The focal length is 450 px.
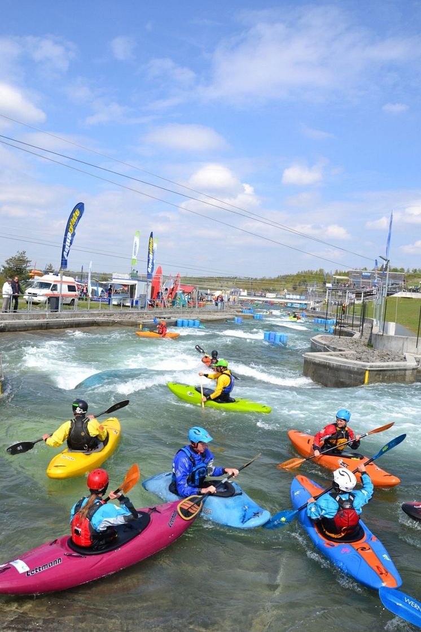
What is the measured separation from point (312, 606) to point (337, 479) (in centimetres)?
125

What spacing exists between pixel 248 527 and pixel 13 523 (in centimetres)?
284

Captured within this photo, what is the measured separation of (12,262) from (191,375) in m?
25.1

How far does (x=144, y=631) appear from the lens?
384cm

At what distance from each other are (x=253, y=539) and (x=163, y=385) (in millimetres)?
7771

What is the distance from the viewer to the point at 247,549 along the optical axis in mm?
5281

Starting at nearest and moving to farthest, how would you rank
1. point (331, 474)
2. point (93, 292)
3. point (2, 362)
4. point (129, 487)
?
point (129, 487)
point (331, 474)
point (2, 362)
point (93, 292)

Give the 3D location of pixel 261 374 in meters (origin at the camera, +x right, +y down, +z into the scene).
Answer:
(1.78, 2.07, 15.93)

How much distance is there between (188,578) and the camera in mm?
4672

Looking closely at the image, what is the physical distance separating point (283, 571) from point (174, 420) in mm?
5305

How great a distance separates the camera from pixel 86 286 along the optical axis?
37.2m

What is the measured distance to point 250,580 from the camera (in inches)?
185

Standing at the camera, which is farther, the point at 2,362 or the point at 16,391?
the point at 2,362

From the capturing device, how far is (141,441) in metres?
8.57

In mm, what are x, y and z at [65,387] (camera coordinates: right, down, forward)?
(-3908, 1912, 12164)

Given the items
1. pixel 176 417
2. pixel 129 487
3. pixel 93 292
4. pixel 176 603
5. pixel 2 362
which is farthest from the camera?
pixel 93 292

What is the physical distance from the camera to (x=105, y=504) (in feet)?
14.6

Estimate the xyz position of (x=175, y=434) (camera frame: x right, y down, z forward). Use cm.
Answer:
(-71, 238, 912)

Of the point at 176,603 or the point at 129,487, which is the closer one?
the point at 176,603

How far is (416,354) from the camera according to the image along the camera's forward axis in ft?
53.2

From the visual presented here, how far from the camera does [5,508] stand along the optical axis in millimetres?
5812

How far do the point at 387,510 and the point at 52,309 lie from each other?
20382 millimetres

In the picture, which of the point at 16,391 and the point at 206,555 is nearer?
the point at 206,555
